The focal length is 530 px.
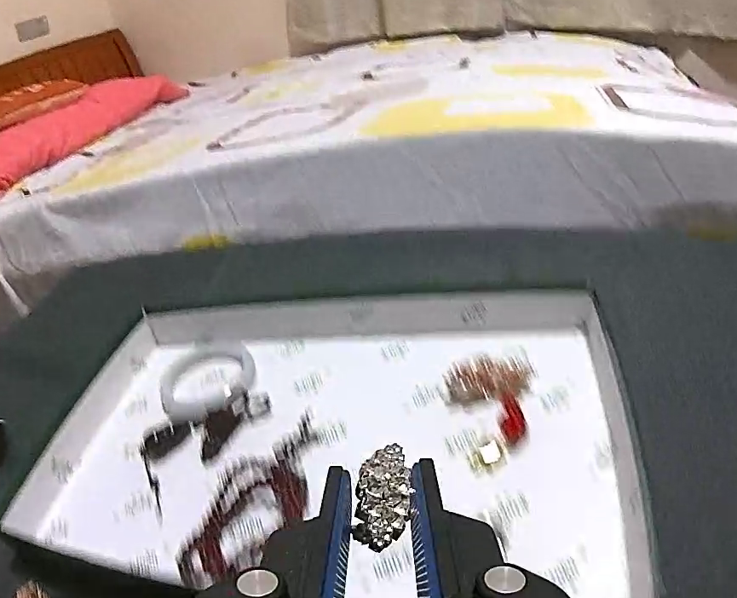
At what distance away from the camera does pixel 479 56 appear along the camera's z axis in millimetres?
1151

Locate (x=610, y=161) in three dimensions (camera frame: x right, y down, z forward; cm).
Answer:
(23.2, -13.8, 45.7)

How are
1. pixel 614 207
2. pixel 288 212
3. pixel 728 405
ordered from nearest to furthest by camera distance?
1. pixel 728 405
2. pixel 614 207
3. pixel 288 212

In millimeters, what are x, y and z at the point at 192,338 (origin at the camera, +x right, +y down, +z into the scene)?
(-135, 29, 385)

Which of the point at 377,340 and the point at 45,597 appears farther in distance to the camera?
the point at 377,340

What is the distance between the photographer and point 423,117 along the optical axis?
1.970 feet

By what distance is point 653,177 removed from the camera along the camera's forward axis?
1.469ft

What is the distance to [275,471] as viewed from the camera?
26.1cm

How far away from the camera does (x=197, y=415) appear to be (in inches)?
12.30

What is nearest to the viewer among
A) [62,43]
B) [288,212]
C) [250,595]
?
[250,595]

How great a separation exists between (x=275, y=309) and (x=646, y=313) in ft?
0.86

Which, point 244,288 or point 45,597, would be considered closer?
point 45,597

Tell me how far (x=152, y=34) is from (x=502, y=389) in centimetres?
234.6

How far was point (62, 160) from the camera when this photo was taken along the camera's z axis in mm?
1076

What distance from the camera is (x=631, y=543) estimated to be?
18.2 centimetres

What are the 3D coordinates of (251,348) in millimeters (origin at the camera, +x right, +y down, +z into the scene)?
(-84, 35, 367)

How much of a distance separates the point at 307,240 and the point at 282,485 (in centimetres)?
34.0

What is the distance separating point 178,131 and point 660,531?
3.379 ft

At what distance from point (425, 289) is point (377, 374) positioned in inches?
2.52

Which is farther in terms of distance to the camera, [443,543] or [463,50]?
[463,50]

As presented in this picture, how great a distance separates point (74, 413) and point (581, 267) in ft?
1.31

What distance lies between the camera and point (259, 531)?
0.23m

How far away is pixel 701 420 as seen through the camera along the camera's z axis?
238 millimetres
